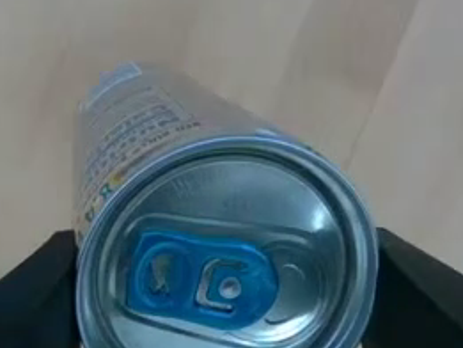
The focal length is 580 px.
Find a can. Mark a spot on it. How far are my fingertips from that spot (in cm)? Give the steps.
Where the fingertips would meet: at (200, 255), depth ≈ 11.0 cm
Can: at (226, 238), depth ≈ 9.3 cm
Forward = object depth - fingertip depth = 9.3 - 11.0 = -1.7 cm
Right of the fingertips ≈ 0.3 cm
Down from the fingertips ≈ -0.6 cm
Straight-line distance = √(forward² + right² + down²) = √((-1.7)² + 0.3² + (-0.6)²) = 1.8 cm
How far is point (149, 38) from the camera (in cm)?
25.0
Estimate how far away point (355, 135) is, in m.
0.270
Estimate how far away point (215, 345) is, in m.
0.095
